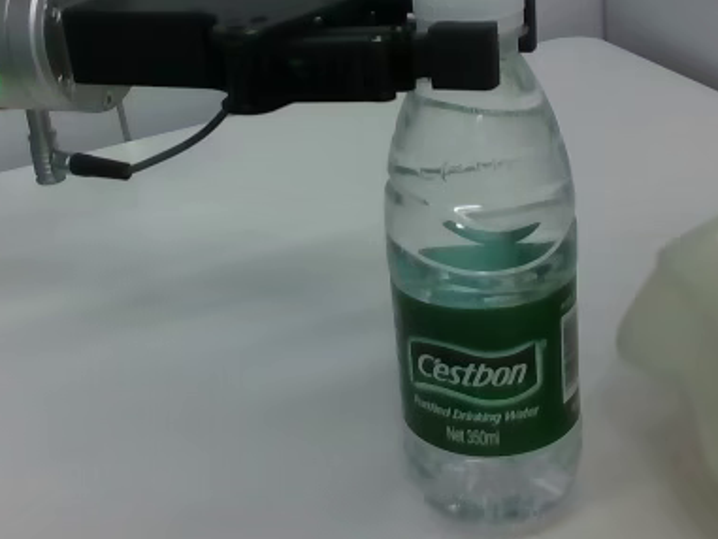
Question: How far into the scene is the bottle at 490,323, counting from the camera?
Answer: 35.8 centimetres

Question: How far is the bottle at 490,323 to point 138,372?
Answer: 20.1 centimetres

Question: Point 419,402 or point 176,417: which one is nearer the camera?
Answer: Point 419,402

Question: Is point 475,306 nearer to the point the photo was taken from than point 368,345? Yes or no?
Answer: Yes

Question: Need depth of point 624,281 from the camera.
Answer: 51.8 centimetres

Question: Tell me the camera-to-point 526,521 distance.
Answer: 38.9 centimetres

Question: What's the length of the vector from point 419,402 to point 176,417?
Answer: 12.3 centimetres

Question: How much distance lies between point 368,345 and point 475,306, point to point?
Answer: 14.6 centimetres

